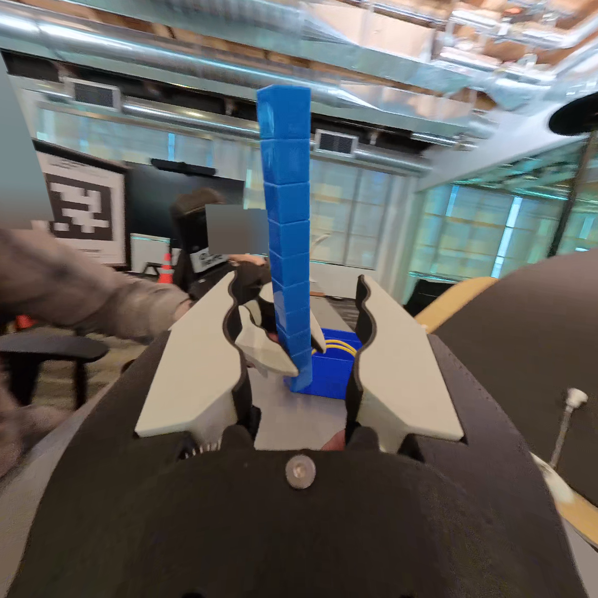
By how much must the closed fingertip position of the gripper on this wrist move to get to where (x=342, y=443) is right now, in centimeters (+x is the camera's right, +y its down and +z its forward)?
(6.7, 23.9, 23.5)

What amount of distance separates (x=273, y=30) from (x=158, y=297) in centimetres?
294.5

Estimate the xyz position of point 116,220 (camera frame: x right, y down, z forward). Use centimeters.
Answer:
(-54.5, -23.5, 74.8)

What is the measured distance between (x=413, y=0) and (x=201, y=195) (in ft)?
12.133

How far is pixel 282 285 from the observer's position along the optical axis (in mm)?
161

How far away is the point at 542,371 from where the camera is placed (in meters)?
0.274

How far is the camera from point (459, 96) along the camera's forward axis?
3.119m

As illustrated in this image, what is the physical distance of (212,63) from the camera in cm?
270.3

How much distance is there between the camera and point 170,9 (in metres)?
2.107

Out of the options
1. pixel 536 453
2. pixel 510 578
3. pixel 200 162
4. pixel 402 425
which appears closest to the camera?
pixel 510 578

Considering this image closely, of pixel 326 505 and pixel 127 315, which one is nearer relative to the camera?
pixel 326 505

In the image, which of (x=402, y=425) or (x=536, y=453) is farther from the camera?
(x=536, y=453)

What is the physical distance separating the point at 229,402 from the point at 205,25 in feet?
11.019

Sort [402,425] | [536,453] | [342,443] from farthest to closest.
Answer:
1. [342,443]
2. [536,453]
3. [402,425]

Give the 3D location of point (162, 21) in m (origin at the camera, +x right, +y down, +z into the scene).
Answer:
(-1.225, -2.482, 2.245)

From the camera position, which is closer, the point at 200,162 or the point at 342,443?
the point at 342,443

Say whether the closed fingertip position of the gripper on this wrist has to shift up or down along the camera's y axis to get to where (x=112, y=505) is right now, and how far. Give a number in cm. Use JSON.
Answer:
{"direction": "down", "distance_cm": 5.4}

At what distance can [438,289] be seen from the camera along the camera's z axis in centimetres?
127.0

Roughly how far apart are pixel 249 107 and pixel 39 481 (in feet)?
17.894

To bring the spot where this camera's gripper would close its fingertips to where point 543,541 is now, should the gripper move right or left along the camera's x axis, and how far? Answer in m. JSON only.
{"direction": "right", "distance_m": 0.043}

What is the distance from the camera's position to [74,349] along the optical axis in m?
0.559

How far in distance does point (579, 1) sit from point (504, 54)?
1.713 feet

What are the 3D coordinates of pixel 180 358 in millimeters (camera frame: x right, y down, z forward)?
(-37, 19, 79)

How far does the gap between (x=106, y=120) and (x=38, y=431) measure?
6183 millimetres

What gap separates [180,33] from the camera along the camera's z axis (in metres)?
3.164

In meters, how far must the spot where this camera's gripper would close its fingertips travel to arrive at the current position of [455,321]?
0.353

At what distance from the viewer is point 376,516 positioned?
4.4 cm
